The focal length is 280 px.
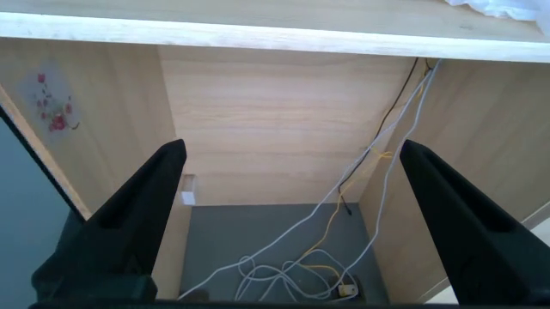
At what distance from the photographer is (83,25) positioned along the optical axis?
0.737ft

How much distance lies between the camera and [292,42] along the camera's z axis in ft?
0.798

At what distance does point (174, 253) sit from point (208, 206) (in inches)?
11.53

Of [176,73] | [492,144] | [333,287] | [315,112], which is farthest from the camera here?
[333,287]

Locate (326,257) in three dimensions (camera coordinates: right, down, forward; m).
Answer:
(0.203, 0.354, 1.088)

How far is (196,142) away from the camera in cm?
93.2

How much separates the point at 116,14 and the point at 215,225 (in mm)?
971

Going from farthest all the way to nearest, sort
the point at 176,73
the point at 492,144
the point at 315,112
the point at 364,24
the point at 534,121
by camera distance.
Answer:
the point at 315,112, the point at 176,73, the point at 492,144, the point at 534,121, the point at 364,24

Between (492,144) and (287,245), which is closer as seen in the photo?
(492,144)

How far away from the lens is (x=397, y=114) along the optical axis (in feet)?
2.955

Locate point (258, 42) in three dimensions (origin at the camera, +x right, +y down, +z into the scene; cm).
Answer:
(-1.3, -10.5, 24.1)

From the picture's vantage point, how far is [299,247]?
1.102 metres

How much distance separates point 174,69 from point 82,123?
38.7 cm

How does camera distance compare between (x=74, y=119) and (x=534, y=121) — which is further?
(x=534, y=121)

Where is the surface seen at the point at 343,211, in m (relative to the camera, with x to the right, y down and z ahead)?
(0.298, 0.197, 1.209)

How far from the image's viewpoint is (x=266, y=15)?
24.9 cm

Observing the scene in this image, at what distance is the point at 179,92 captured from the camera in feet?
2.608

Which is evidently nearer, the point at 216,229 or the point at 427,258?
the point at 427,258

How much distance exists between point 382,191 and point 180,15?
964 millimetres

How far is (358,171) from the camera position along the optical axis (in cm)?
109.6

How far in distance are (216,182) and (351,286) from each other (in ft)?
2.051

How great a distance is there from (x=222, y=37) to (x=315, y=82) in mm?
612

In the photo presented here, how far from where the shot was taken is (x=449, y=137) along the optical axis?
724 mm
